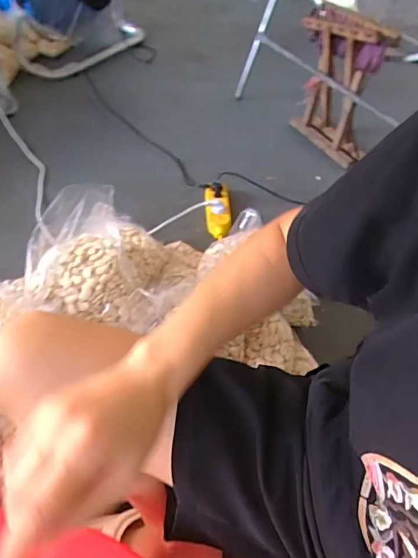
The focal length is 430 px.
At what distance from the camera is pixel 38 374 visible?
40.2cm

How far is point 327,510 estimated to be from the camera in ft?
1.20

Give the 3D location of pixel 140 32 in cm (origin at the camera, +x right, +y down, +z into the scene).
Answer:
(-27.4, -98.8, 167.4)

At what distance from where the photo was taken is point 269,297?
0.38 meters

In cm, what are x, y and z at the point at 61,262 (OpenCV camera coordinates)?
(-24.1, -2.7, 70.0)

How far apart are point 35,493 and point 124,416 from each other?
2.48 inches

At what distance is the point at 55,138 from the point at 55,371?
44.00 inches

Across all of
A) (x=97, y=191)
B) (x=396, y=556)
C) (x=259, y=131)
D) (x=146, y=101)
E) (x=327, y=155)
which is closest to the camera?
(x=396, y=556)

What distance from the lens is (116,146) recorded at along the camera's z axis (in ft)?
4.35

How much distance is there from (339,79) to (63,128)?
861 mm

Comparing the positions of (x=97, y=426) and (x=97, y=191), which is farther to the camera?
(x=97, y=191)

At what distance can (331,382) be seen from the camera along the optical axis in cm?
43.2

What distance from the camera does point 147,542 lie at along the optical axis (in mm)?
560

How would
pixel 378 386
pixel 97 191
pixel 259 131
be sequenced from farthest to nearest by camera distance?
pixel 259 131 → pixel 97 191 → pixel 378 386

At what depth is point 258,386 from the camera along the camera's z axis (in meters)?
0.44

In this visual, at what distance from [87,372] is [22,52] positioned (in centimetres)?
157.6

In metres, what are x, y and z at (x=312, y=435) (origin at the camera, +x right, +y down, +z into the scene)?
(0.095, 0.143, 0.396)

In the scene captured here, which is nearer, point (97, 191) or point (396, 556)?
point (396, 556)

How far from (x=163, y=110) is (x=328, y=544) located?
1.32 meters

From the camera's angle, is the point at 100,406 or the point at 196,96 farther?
the point at 196,96

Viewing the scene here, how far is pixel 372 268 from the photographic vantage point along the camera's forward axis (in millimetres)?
280

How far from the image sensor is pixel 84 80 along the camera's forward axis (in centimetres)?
147.4

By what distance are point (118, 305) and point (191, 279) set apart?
17.7 centimetres
